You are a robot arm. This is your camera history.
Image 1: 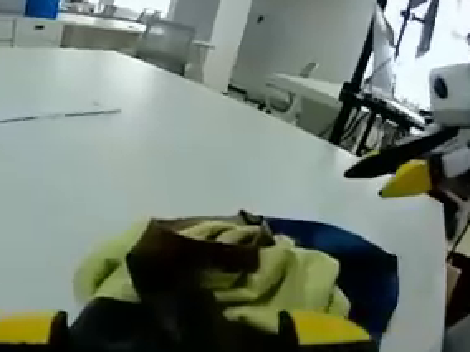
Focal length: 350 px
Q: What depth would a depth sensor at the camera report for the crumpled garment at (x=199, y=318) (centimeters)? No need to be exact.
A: 18cm
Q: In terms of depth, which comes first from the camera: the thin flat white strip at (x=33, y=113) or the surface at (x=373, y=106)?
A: the thin flat white strip at (x=33, y=113)
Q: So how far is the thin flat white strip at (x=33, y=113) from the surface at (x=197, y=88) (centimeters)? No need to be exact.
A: 58cm
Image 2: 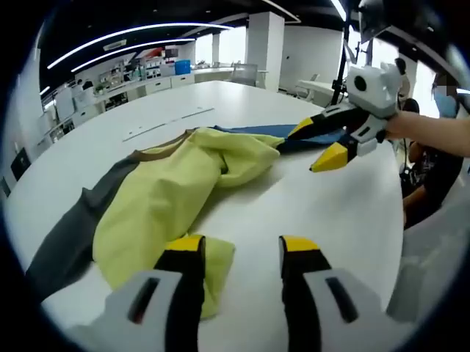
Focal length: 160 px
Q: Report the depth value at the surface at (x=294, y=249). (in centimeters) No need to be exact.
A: 9cm
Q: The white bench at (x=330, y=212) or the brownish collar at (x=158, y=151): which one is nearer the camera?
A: the white bench
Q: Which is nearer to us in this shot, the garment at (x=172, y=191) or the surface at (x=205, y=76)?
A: the garment at (x=172, y=191)
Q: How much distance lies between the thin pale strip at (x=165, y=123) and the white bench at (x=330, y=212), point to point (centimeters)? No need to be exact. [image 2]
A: 43cm
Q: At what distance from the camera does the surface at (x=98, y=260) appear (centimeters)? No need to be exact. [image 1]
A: 21cm
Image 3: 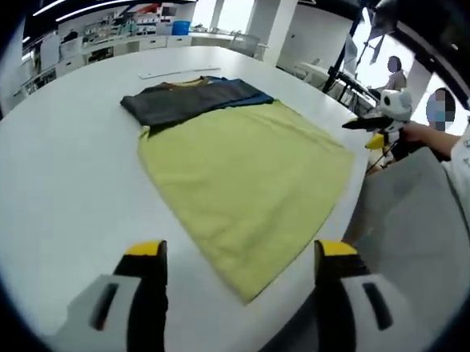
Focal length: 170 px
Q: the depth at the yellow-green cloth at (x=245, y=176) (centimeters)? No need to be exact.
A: 21cm
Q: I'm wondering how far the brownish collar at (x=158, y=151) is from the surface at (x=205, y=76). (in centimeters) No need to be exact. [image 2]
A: 268cm
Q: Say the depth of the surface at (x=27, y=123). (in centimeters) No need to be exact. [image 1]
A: 42cm
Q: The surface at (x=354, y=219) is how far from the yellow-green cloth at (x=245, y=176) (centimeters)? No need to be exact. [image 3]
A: 18cm
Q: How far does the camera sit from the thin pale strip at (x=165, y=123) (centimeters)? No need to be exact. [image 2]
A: 38cm
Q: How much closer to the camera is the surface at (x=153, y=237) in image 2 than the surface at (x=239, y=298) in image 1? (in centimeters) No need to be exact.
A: 10cm
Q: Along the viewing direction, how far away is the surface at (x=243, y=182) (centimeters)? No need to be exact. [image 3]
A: 20cm
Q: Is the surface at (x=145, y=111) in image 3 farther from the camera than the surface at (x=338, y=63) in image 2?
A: no
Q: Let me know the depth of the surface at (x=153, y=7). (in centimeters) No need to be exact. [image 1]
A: 501cm
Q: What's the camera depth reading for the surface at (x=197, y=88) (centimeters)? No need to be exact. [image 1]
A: 97cm
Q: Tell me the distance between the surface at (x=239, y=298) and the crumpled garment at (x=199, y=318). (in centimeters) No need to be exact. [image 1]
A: 4cm
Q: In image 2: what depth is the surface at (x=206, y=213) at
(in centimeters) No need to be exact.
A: 17cm
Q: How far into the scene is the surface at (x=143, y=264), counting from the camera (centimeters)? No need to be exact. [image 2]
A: 10cm
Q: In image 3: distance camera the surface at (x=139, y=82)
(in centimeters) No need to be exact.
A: 35cm
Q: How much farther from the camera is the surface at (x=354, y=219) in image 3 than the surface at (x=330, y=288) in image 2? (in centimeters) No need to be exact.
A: 15cm
